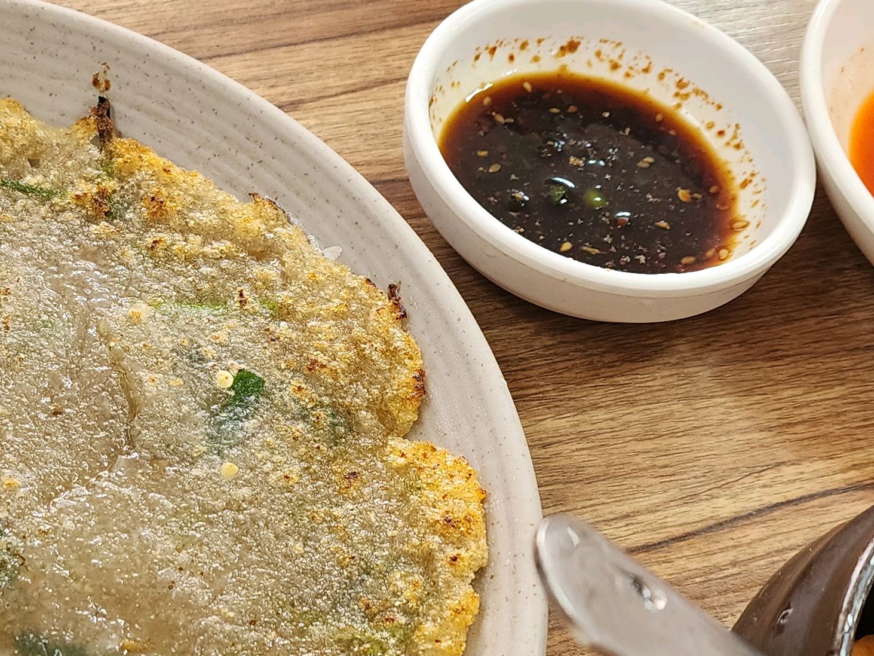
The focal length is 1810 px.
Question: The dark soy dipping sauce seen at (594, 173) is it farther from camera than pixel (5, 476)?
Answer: yes

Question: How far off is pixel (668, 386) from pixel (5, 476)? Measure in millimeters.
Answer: approx. 149 mm

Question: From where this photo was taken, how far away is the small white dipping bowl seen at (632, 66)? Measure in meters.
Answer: approx. 0.428 m

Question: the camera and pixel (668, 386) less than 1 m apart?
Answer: yes

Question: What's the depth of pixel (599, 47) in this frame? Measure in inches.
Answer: approx. 16.9 in

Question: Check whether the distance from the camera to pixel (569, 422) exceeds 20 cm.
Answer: yes

